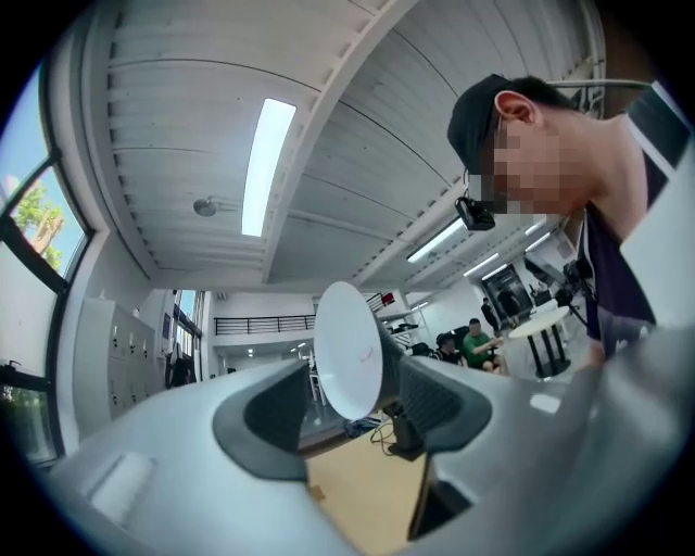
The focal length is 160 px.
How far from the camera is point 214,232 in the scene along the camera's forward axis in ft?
5.226

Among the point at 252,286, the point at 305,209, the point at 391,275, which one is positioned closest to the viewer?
the point at 305,209

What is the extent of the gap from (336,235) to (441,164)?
63.84 inches

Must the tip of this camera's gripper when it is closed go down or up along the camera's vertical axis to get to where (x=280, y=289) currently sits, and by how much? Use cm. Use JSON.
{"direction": "down", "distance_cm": 14.1}

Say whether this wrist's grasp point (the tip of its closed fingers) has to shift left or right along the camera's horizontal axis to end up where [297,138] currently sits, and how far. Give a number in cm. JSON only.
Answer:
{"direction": "left", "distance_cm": 44.8}

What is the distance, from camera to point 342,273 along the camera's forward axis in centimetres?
332.7

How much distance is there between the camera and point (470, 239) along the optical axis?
319.9cm

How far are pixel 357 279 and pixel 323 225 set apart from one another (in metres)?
1.725

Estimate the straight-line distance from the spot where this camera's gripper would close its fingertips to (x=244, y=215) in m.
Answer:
1.538

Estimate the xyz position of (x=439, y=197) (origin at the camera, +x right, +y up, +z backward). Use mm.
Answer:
(1229, 1143, -2004)

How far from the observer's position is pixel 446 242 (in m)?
3.206

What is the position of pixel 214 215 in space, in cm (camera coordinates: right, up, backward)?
(-148.2, 68.1, -140.5)

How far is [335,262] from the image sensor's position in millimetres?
2888

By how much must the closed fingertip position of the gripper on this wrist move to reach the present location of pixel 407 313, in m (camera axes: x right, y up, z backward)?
(1.279, -0.749, -3.494)

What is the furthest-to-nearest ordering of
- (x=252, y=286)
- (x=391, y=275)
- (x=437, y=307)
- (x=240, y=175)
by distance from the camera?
(x=437, y=307), (x=391, y=275), (x=252, y=286), (x=240, y=175)

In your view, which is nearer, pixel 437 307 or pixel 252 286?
pixel 252 286

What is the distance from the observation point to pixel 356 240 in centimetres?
249.4

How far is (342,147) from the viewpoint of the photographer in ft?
4.003

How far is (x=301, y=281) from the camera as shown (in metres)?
2.956

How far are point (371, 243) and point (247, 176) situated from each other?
6.734 ft

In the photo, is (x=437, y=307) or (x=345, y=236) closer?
(x=345, y=236)

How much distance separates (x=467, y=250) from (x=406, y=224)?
2.154 metres

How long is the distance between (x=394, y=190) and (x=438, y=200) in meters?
0.757

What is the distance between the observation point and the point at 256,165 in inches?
34.90

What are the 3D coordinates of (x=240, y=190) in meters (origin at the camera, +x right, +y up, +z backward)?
(-1.066, 0.845, -1.288)

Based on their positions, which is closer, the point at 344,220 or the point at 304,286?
the point at 344,220

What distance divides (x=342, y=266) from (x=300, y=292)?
0.931 metres
